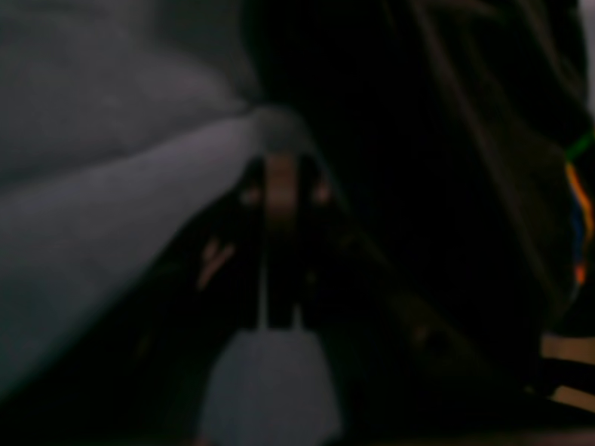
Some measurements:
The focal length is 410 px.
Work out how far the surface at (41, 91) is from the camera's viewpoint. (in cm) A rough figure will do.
10 cm.
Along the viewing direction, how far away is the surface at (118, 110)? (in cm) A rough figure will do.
11 cm.
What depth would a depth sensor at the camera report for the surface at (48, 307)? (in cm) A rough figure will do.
10 cm.
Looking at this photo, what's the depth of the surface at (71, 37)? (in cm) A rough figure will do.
11 cm.
